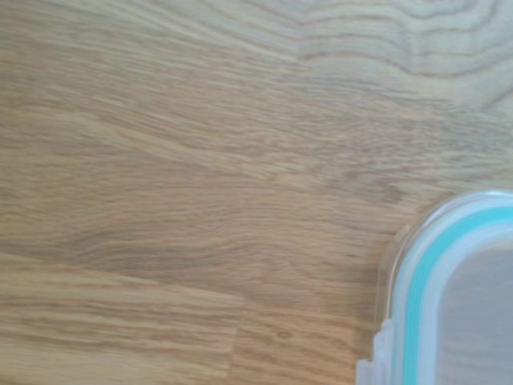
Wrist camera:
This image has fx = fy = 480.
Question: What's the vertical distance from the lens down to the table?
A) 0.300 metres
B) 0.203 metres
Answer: B

